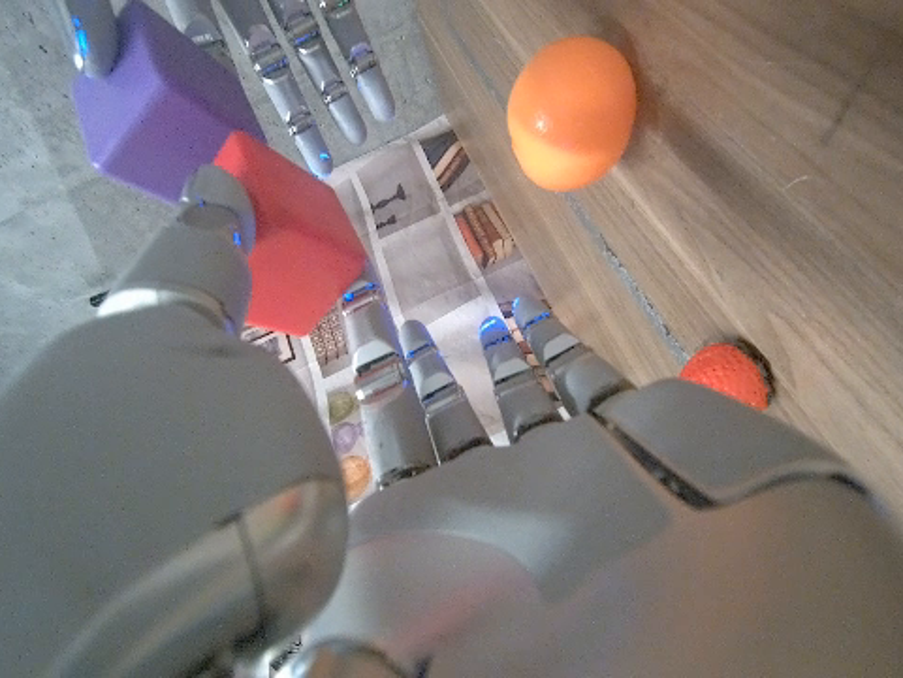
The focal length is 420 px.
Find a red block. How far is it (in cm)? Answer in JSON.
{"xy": [309, 255], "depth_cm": 13.0}
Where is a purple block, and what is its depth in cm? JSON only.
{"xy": [162, 112], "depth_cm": 13.1}
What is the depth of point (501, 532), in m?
0.06
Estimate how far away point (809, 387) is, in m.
0.20
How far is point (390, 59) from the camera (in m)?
0.80
